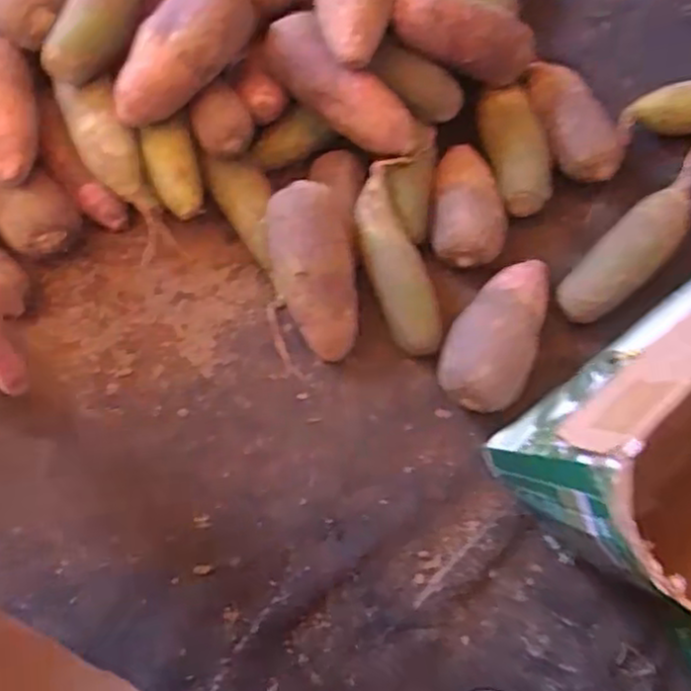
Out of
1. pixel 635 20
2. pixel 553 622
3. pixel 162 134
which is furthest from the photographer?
pixel 635 20

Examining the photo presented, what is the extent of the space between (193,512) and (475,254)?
0.354 m

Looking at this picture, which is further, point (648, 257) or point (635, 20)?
point (635, 20)

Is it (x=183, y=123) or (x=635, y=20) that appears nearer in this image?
(x=183, y=123)

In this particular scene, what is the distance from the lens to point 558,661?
61.9cm

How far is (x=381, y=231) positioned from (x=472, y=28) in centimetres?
21.2

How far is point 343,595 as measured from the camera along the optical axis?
641mm

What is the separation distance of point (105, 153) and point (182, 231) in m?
0.110

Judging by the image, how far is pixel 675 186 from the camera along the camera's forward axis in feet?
2.477

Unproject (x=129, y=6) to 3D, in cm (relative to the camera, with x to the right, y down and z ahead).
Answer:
(-20.1, -31.6, 69.7)

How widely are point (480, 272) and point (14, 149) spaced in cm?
45.4

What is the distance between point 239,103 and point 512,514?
0.456 m

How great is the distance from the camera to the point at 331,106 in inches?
27.63

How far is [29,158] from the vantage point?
685 millimetres

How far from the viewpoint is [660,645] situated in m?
0.631

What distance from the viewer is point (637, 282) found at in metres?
0.685

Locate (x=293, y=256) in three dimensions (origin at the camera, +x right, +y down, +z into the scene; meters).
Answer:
(-0.047, -0.080, 0.671)

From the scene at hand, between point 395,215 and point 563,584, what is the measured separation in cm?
37.6

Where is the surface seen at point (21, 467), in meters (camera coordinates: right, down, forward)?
(-0.292, 0.110, 0.678)

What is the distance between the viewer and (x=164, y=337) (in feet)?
2.375

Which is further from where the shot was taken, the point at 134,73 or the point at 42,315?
the point at 42,315

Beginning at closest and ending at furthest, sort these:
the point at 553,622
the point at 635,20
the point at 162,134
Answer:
the point at 553,622 < the point at 162,134 < the point at 635,20

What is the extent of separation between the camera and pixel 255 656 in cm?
62.6
